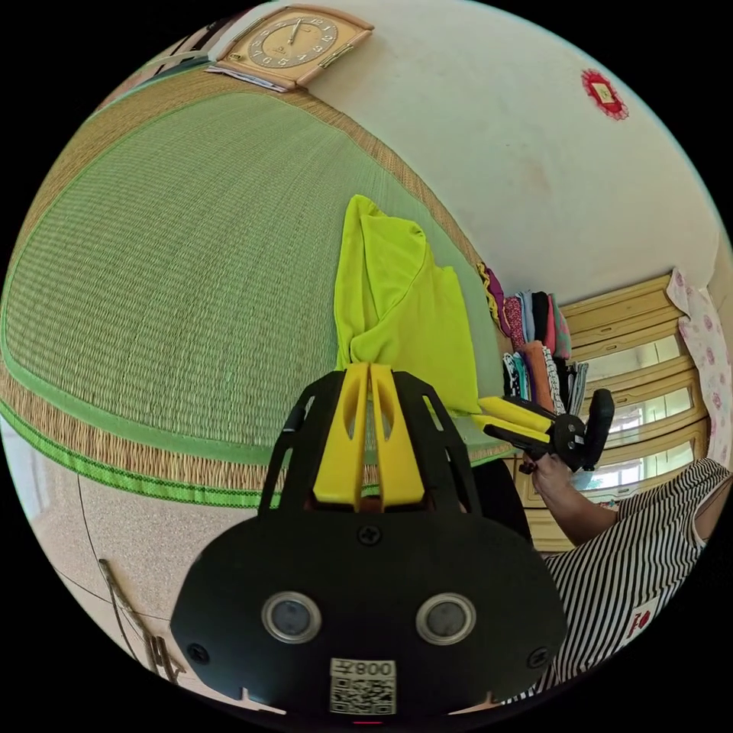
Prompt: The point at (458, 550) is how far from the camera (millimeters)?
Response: 42 mm

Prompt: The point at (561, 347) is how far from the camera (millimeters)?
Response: 1099 mm

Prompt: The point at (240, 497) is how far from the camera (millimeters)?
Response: 156 mm

